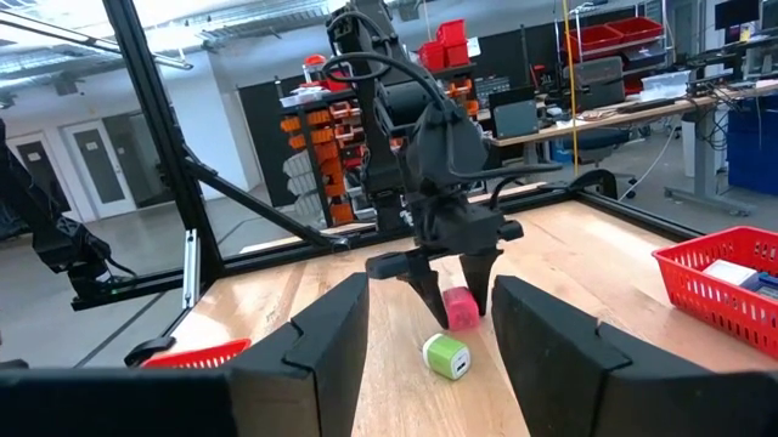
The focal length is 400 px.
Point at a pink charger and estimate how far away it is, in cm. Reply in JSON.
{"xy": [460, 307], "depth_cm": 42.7}
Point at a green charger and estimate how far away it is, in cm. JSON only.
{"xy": [444, 356], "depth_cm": 35.6}
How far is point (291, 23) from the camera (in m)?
4.131
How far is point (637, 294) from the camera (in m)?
0.424
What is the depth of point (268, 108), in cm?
378.8
